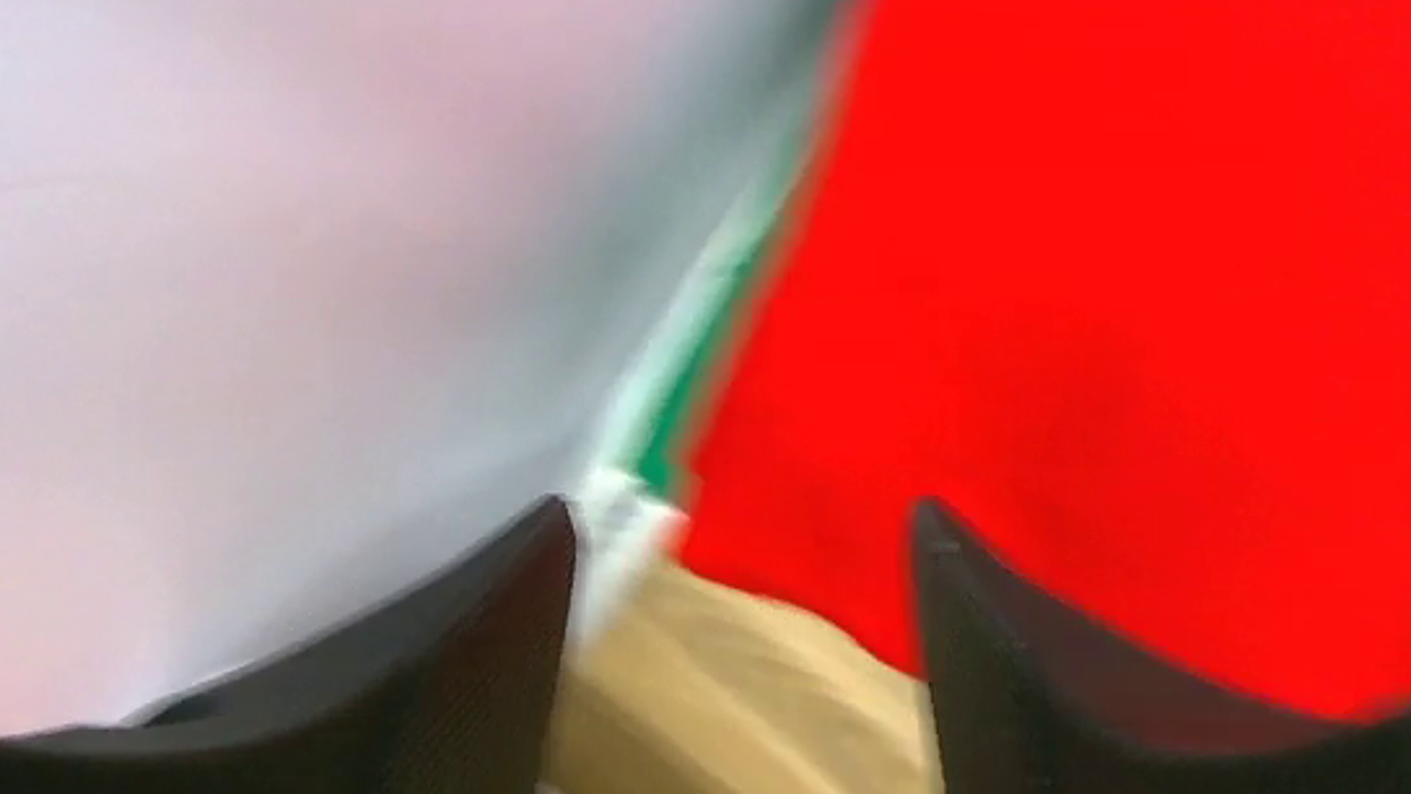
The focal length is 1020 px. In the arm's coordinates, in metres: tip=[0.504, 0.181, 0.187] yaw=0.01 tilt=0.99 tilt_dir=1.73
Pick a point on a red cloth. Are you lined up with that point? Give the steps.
Red cloth: pixel (1197, 263)
Where the gripper would land, going straight down: (874, 492)
Gap right in the image ≈ 0.086 m
Gap up in the image ≈ 0.058 m
Image right, in the arm's axes = (cos(yaw), sin(yaw)) = (cos(0.01), sin(0.01)) = (1.000, 0.010)
Image up, in the arm's axes = (-sin(yaw), cos(yaw)) = (-0.010, 1.000)
Move = gap right · image right + gap up · image up = 0.086 · (1.000, 0.010) + 0.058 · (-0.010, 1.000) = (0.085, 0.059) m
Goal = tip + move = (0.504, 0.181) + (0.085, 0.059) = (0.589, 0.240) m
Distance to move = √(0.085² + 0.059²) = 0.103 m
Lined up (within 0.02 m)? 0.103 ≥ 0.02, so no
